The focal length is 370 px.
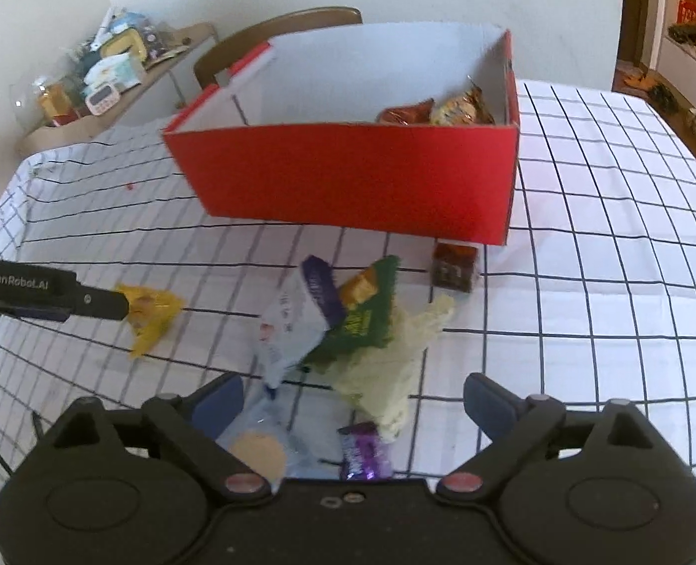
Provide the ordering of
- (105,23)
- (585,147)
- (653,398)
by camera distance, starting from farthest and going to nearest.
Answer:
(105,23) > (585,147) > (653,398)

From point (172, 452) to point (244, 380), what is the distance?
180mm

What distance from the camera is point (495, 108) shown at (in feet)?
1.16

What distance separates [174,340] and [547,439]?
0.904 ft

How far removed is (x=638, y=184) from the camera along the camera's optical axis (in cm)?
27.0

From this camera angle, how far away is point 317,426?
21.3cm

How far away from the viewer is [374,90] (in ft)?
1.29

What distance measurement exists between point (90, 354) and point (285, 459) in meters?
0.23

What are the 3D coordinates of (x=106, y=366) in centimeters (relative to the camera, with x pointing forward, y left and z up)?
(27.2, 21.4, -7.3)

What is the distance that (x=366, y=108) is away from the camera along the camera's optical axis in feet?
1.36

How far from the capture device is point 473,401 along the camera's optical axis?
0.11 m

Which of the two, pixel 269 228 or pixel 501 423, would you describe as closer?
pixel 501 423

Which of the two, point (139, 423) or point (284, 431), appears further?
point (284, 431)

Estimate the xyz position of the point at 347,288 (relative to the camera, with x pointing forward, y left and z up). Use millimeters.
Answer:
(207, 0, -3)

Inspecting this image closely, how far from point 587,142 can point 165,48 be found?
3.741 feet

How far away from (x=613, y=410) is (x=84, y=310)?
24.3cm

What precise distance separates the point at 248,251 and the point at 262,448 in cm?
17.2

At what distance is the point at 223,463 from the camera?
0.202ft

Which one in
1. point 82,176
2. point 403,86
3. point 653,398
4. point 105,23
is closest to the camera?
point 653,398

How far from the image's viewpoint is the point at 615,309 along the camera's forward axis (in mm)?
211

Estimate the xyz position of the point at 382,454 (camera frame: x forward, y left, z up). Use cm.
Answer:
(19.1, -1.9, -9.6)

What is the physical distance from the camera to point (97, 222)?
16.29 inches
